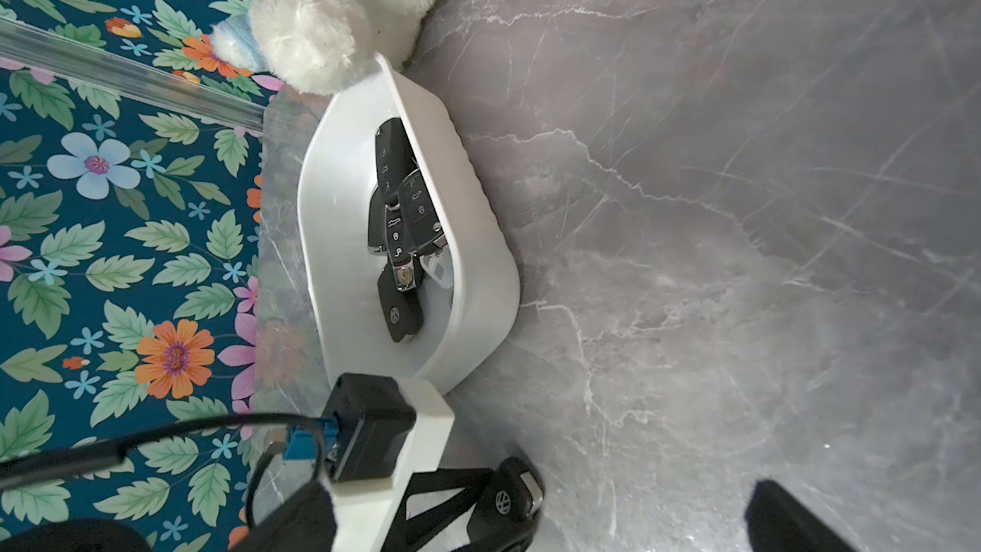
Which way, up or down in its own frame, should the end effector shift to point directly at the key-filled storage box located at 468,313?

down

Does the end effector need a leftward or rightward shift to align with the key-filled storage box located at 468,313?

left

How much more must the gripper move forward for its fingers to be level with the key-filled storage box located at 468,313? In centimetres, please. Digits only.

13.1

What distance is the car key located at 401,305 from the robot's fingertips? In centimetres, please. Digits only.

26.1

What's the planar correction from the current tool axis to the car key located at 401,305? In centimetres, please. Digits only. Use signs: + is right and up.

(-9.8, -9.0)

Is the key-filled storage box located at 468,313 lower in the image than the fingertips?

no

